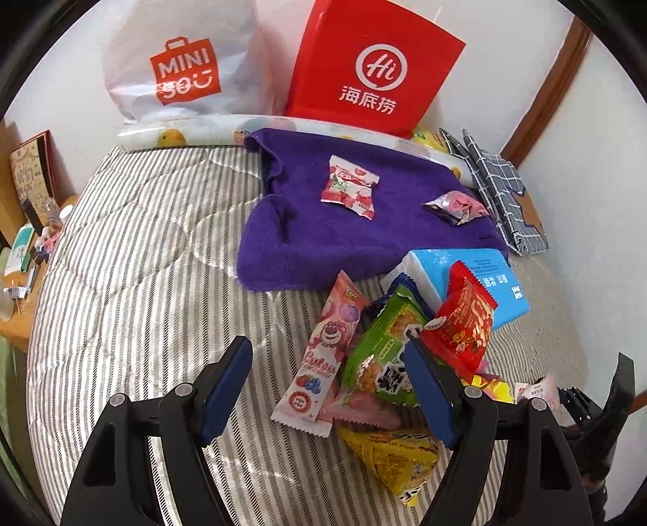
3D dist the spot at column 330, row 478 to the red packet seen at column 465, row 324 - 14 centimeters
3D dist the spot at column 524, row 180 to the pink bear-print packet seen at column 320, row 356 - 84 centimeters
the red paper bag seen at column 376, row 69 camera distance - 28 centimeters
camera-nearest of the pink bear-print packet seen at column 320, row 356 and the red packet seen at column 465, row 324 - the red packet
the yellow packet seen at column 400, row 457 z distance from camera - 11 centimeters
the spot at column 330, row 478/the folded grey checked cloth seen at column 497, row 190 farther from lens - the folded grey checked cloth seen at column 497, row 190
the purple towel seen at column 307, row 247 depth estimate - 19 centimeters
